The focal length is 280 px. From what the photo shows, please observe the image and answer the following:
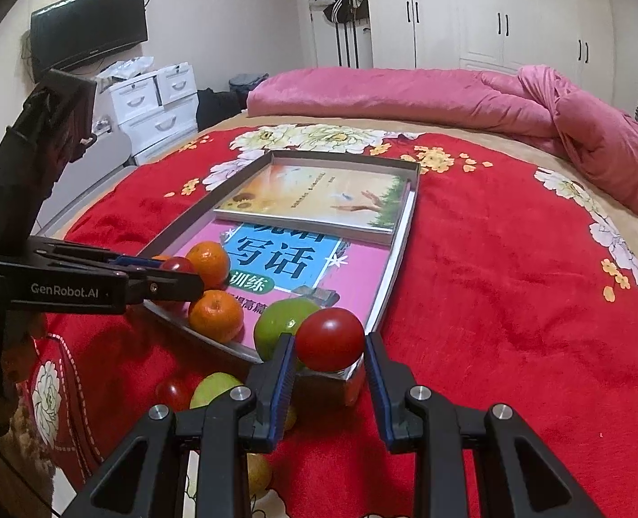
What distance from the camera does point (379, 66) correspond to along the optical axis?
6.888 feet

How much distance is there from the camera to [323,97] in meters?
0.680

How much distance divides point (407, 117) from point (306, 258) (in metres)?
0.564

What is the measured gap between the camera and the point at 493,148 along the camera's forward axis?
460mm

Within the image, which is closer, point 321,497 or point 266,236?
point 321,497

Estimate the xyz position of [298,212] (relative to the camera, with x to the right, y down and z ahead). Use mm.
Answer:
(-21, -48, 282)

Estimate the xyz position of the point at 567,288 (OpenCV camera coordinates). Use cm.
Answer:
(21.6, 2.4, 16.7)

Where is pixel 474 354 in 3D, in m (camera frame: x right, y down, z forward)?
(0.102, 0.063, 0.154)

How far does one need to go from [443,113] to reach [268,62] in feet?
8.260

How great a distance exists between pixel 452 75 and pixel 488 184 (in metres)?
0.900

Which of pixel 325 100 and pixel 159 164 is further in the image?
pixel 325 100

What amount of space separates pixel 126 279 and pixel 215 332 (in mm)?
79

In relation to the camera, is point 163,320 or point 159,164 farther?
point 159,164

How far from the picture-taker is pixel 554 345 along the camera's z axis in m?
0.140

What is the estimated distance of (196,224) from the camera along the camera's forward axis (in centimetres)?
29.4

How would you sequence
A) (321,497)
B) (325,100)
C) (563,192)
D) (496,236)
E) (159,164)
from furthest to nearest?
(325,100) → (159,164) → (563,192) → (496,236) → (321,497)

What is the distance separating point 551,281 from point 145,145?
1.619 m

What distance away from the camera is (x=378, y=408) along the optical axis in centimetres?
7.5

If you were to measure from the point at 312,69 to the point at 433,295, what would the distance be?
0.934 metres

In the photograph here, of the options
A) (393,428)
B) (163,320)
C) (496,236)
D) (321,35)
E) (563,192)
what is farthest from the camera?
(321,35)

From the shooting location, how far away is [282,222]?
27.8 centimetres

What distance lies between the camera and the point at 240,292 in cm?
21.9

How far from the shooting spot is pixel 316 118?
0.681 metres
